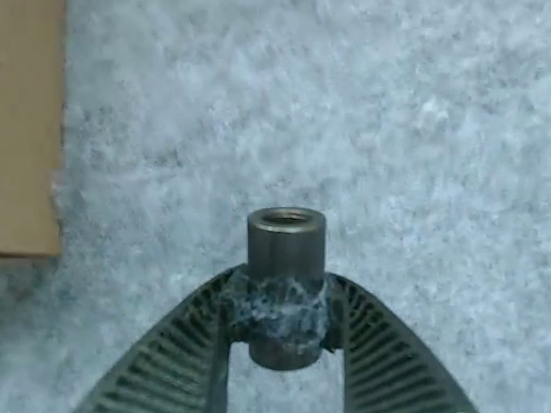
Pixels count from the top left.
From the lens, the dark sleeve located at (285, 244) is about 10.2 centimeters away.
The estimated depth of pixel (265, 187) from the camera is 17.2 centimeters.
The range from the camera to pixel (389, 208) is 15.9 centimeters.
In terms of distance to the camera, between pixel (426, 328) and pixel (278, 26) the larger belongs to pixel (278, 26).
